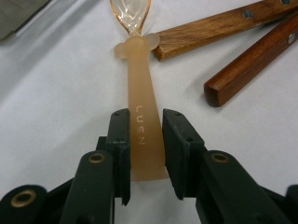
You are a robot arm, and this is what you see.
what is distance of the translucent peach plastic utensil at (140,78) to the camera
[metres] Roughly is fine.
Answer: around 0.10 m
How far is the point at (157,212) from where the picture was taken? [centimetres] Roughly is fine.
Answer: around 10 cm
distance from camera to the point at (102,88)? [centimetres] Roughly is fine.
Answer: around 12 cm
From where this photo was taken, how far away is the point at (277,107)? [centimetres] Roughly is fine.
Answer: around 13 cm
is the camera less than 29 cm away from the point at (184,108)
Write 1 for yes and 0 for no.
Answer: 1
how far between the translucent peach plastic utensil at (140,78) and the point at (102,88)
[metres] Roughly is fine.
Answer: around 0.03 m
